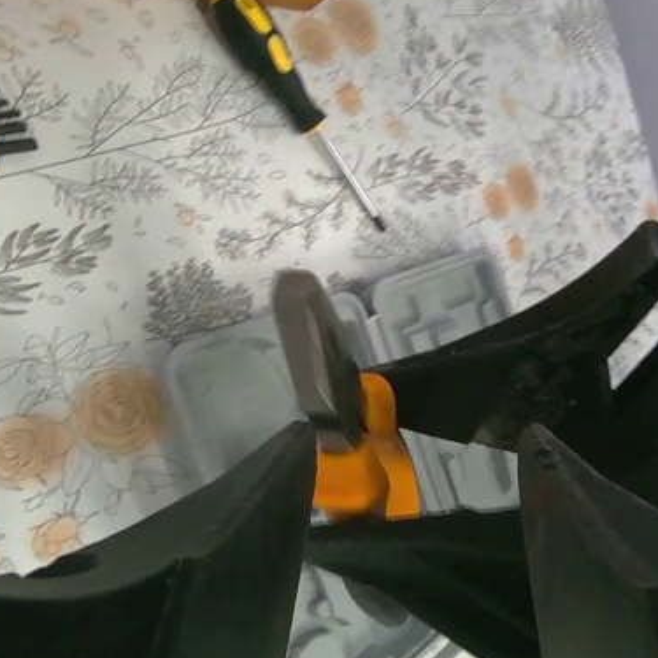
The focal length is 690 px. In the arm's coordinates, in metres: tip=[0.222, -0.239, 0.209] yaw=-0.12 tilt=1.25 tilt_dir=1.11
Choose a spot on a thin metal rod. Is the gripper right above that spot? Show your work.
Thin metal rod: pixel (334, 155)
Where the gripper would land: (86, 468)
Gap right in the picture ≈ 0.118 m
Gap up in the picture ≈ 0.190 m
Picture right, in the arm's axes = (cos(yaw), sin(yaw)) = (cos(-0.12), sin(-0.12)) = (0.993, -0.120)
Picture up, in the arm's axes = (-sin(yaw), cos(yaw)) = (0.120, 0.993)
Move = gap right · picture right + gap up · picture up = 0.118 · (0.993, -0.120) + 0.190 · (0.120, 0.993) = (0.140, 0.175) m
New position = tip + move = (0.222, -0.239) + (0.140, 0.175) = (0.362, -0.064) m
Length of the move = √(0.140² + 0.175²) = 0.224 m
Lined up (within 0.02 m)? 0.224 ≥ 0.02, so no
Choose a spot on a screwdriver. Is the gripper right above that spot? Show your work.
Screwdriver: pixel (248, 28)
Where the gripper would land: (86, 468)
Gap right in the picture ≈ 0.046 m
Gap up in the picture ≈ 0.225 m
Picture right, in the arm's axes = (cos(yaw), sin(yaw)) = (cos(-0.12), sin(-0.12)) = (0.993, -0.120)
Picture up, in the arm's axes = (-sin(yaw), cos(yaw)) = (0.120, 0.993)
Move = gap right · picture right + gap up · picture up = 0.046 · (0.993, -0.120) + 0.225 · (0.120, 0.993) = (0.073, 0.218) m
New position = tip + move = (0.222, -0.239) + (0.073, 0.218) = (0.295, -0.021) m
Length of the move = √(0.073² + 0.218²) = 0.230 m
Lined up (within 0.02 m)? 0.230 ≥ 0.02, so no
